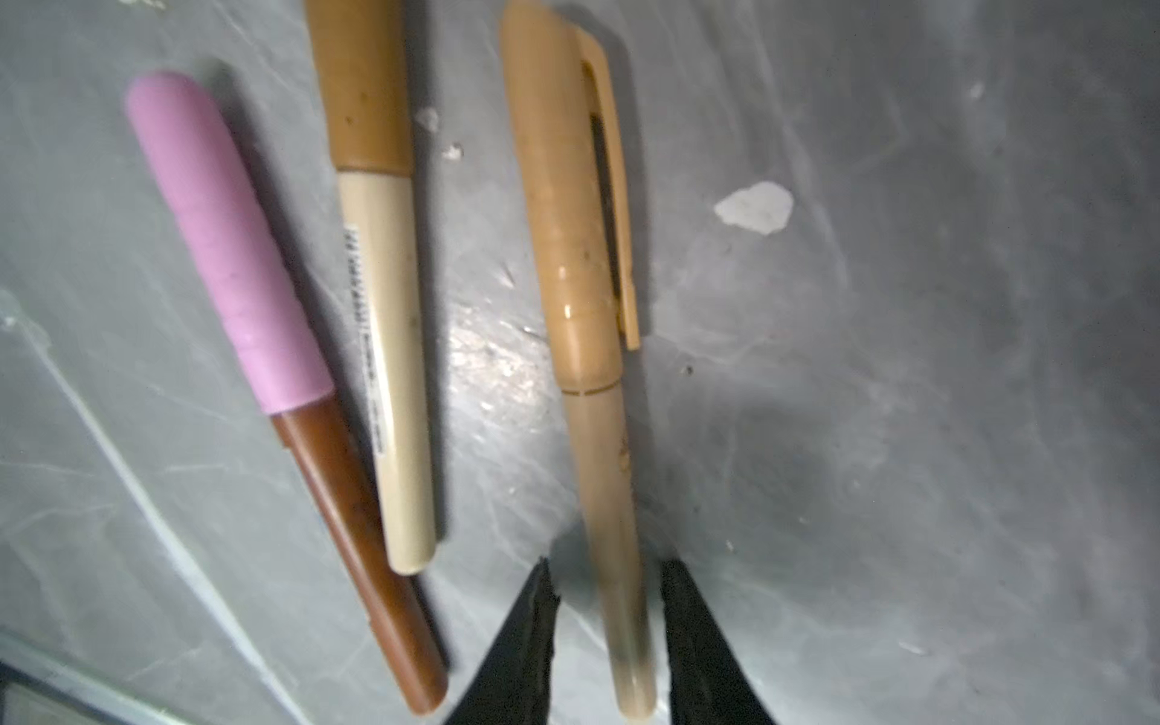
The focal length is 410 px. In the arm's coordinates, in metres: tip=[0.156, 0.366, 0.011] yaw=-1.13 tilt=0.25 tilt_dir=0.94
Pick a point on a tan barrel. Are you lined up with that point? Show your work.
Tan barrel: pixel (612, 533)
Spot straight below the gripper: (602, 581)
Gap right in the picture ≈ 0.004 m
Gap up in the picture ≈ 0.019 m
Picture right, in the arm's axes = (cos(yaw), sin(yaw)) = (cos(-1.13), sin(-1.13)) = (0.427, -0.904)
Picture up, in the arm's axes = (-sin(yaw), cos(yaw)) = (0.904, 0.427)
Move = gap right × picture right + gap up × picture up = 0.004 × (0.427, -0.904) + 0.019 × (0.904, 0.427) = (0.019, 0.004) m
Goal = tip + move = (0.156, 0.366) + (0.019, 0.004) = (0.175, 0.370) m
Length of the move = √(0.019² + 0.004²) = 0.019 m
Lined up (within 0.02 m)? 0.019 < 0.02, so yes
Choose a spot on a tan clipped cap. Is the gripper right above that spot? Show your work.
Tan clipped cap: pixel (565, 219)
Spot straight below the gripper: (602, 581)
Gap right in the picture ≈ -0.004 m
Gap up in the picture ≈ 0.075 m
Picture right, in the arm's axes = (cos(yaw), sin(yaw)) = (cos(-1.13), sin(-1.13)) = (0.427, -0.904)
Picture up, in the arm's axes = (-sin(yaw), cos(yaw)) = (0.904, 0.427)
Move = gap right × picture right + gap up × picture up = -0.004 × (0.427, -0.904) + 0.075 × (0.904, 0.427) = (0.066, 0.036) m
Goal = tip + move = (0.156, 0.366) + (0.066, 0.036) = (0.222, 0.402) m
Length of the move = √(0.066² + 0.036²) = 0.075 m
Lined up (within 0.02 m)? 0.075 ≥ 0.02, so no
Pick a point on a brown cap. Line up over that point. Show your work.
Brown cap: pixel (364, 88)
Spot straight below the gripper: (602, 581)
Gap right in the picture ≈ -0.038 m
Gap up in the picture ≈ 0.094 m
Picture right, in the arm's axes = (cos(yaw), sin(yaw)) = (cos(-1.13), sin(-1.13)) = (0.427, -0.904)
Picture up, in the arm's axes = (-sin(yaw), cos(yaw)) = (0.904, 0.427)
Move = gap right × picture right + gap up × picture up = -0.038 × (0.427, -0.904) + 0.094 × (0.904, 0.427) = (0.069, 0.074) m
Goal = tip + move = (0.156, 0.366) + (0.069, 0.074) = (0.225, 0.440) m
Length of the move = √(0.069² + 0.074²) = 0.101 m
Lined up already (within 0.02 m)? 0.101 ≥ 0.02, so no
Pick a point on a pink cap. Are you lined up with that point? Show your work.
Pink cap: pixel (225, 251)
Spot straight below the gripper: (602, 581)
Gap right in the picture ≈ -0.070 m
Gap up in the picture ≈ 0.070 m
Picture right, in the arm's axes = (cos(yaw), sin(yaw)) = (cos(-1.13), sin(-1.13)) = (0.427, -0.904)
Picture up, in the arm's axes = (-sin(yaw), cos(yaw)) = (0.904, 0.427)
Move = gap right × picture right + gap up × picture up = -0.070 × (0.427, -0.904) + 0.070 × (0.904, 0.427) = (0.033, 0.093) m
Goal = tip + move = (0.156, 0.366) + (0.033, 0.093) = (0.189, 0.459) m
Length of the move = √(0.033² + 0.093²) = 0.099 m
Lined up (within 0.02 m)? 0.099 ≥ 0.02, so no
